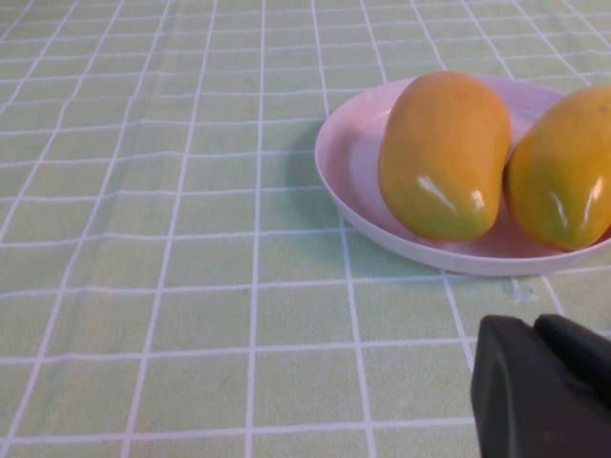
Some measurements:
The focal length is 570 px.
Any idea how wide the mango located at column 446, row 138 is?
6.4 centimetres.
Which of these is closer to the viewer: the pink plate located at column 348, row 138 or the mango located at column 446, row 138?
The mango.
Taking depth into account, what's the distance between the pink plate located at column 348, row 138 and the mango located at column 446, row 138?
10.6 centimetres.
